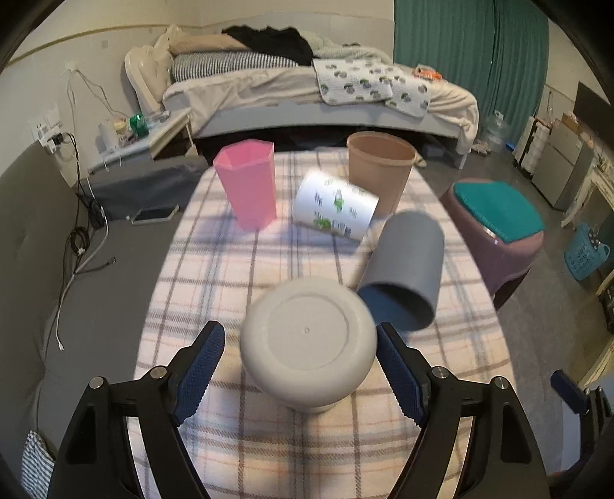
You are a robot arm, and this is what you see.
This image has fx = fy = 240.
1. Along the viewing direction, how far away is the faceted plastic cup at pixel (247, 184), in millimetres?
236 mm
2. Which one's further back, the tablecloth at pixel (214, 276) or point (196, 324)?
the tablecloth at pixel (214, 276)
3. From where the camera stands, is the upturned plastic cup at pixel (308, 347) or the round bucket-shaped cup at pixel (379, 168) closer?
the upturned plastic cup
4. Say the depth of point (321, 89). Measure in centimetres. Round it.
101 cm
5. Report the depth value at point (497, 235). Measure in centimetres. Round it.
34 cm
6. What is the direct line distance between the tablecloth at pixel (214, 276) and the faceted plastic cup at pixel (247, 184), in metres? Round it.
0.11 m
